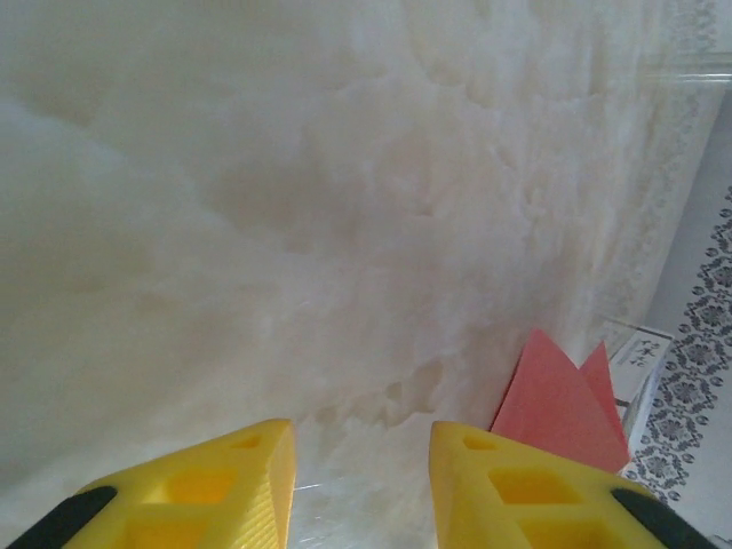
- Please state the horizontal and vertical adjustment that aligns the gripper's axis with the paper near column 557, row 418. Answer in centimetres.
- right 12.3 cm; down 13.0 cm
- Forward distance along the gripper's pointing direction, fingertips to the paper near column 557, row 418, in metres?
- approximately 0.146 m
